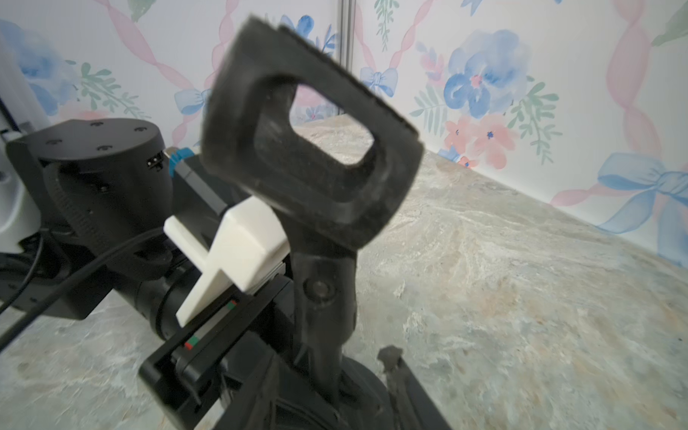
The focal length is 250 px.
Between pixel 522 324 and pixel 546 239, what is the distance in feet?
0.539

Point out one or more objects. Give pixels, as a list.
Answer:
- clip (302,189)

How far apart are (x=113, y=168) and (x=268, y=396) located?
0.123 m

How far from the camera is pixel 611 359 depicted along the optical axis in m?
0.247

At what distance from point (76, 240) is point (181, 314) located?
0.256 ft

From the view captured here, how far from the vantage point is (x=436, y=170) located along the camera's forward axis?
1.695 feet

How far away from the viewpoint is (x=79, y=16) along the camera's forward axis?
1.330 feet

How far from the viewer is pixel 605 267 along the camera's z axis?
1.111 feet

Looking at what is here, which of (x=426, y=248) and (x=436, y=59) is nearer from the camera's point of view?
(x=426, y=248)

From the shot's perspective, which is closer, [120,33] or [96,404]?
[96,404]

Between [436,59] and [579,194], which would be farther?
[436,59]

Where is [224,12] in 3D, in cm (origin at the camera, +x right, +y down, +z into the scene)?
(-25.2, -39.5, 52.9)

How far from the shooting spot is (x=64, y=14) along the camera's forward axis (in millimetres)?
394

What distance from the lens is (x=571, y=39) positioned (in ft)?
1.278

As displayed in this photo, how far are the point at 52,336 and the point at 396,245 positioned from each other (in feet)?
1.212

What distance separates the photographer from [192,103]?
565 millimetres

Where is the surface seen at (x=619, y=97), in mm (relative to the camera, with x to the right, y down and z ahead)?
(383, -152, 370)

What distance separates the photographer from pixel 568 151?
1.408 ft
